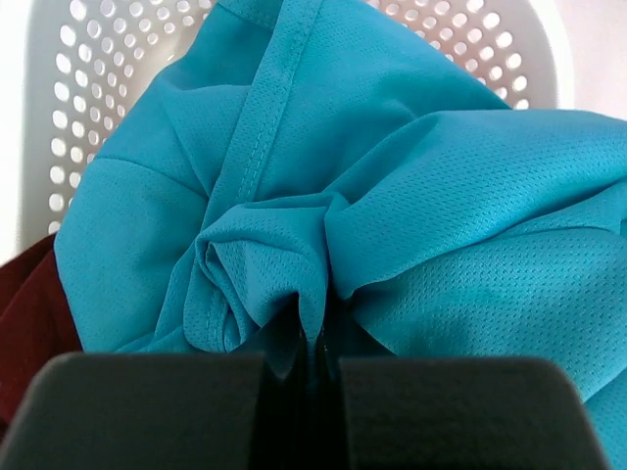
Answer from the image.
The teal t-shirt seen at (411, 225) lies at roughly 0.097 m from the camera.
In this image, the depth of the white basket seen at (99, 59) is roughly 0.178 m.
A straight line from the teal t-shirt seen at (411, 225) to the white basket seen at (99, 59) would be 0.170 m long.
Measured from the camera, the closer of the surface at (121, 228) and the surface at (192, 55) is the surface at (121, 228).
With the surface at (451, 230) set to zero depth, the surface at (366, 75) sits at 0.046 m.
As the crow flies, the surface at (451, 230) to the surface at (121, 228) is 0.113 m.
